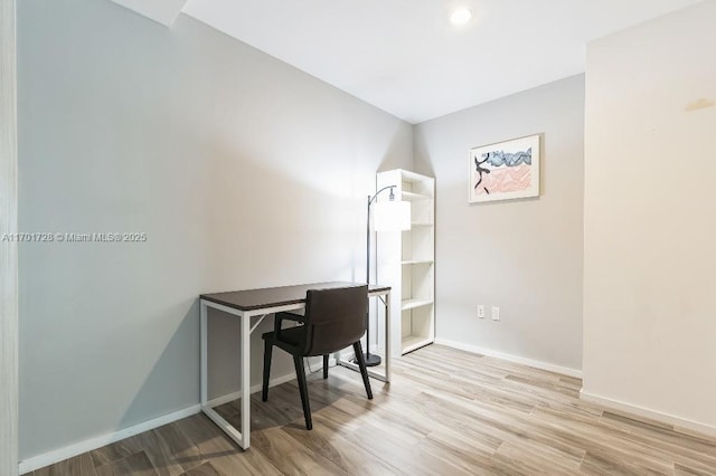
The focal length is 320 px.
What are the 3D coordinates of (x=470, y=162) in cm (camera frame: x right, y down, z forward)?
(113, -76, 323)

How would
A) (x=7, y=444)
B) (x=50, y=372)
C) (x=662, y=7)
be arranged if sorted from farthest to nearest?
(x=662, y=7)
(x=50, y=372)
(x=7, y=444)

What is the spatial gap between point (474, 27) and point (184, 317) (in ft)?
8.50

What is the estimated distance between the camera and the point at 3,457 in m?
1.27

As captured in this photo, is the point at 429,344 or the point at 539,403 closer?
the point at 539,403

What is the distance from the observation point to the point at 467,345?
128 inches

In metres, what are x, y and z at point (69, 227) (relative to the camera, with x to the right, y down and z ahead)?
(-1.42, -0.05, 1.59)

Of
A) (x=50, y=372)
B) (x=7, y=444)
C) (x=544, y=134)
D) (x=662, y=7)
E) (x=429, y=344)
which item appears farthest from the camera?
(x=429, y=344)

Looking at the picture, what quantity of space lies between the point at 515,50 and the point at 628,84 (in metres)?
0.75

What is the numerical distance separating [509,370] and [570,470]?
127cm

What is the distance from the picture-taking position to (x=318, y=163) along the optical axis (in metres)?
2.74

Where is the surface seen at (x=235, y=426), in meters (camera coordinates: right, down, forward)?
(-0.71, 1.09, 1.86)

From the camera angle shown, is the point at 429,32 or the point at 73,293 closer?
the point at 73,293

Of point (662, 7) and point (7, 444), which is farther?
point (662, 7)

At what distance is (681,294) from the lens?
1889 mm

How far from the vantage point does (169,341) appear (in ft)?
6.27

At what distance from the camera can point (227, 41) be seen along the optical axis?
2.17 metres

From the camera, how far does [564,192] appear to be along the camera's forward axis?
2.69m

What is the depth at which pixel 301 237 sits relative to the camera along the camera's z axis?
8.56 feet

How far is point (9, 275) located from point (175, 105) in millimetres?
1176

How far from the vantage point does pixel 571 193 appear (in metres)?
2.65

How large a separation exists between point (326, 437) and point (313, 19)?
2485 mm

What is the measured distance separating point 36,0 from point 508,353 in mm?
3914
